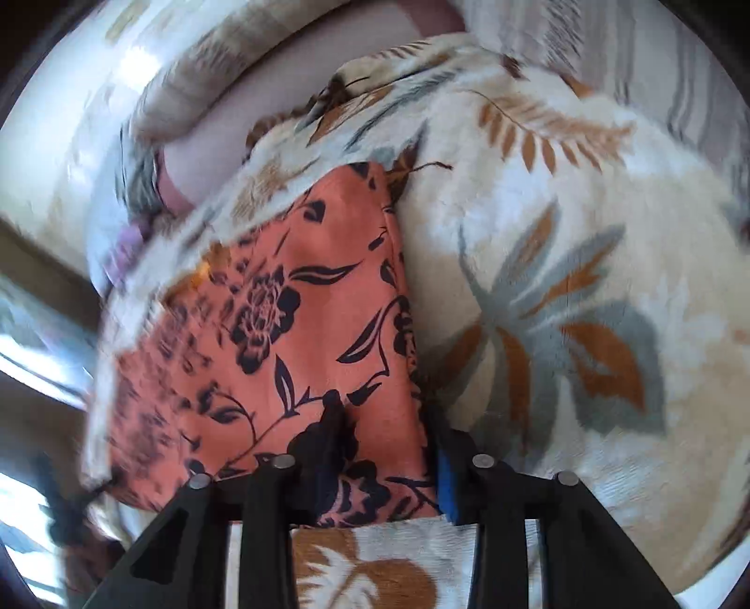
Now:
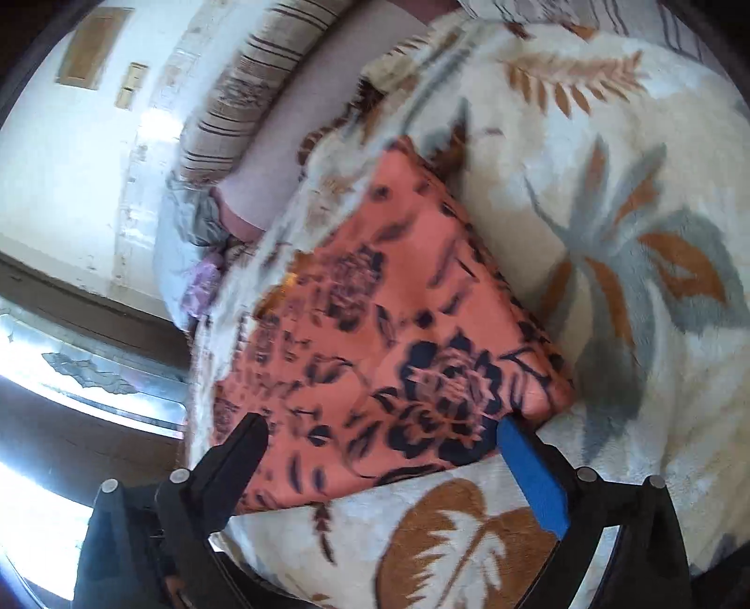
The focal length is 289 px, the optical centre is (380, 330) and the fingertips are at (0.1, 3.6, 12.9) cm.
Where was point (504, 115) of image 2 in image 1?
[461, 150]
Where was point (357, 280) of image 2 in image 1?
[266, 312]
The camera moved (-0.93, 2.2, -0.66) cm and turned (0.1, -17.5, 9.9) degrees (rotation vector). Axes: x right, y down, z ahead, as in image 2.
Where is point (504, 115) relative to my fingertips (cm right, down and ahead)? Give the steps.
In image 1: (461, 150)
Lens distortion: too large to triangulate
Estimated depth ≈ 16.9 cm
Right of the camera ≈ 10.1 cm
Down from the camera ≈ -17.5 cm
From the fingertips = (right, down, depth) − fingertips = (10.1, -17.5, 16.9) − (0.1, 3.6, 12.9) = (10.0, -21.1, 4.0) cm
If I closed now, would that point be between the fingertips? no
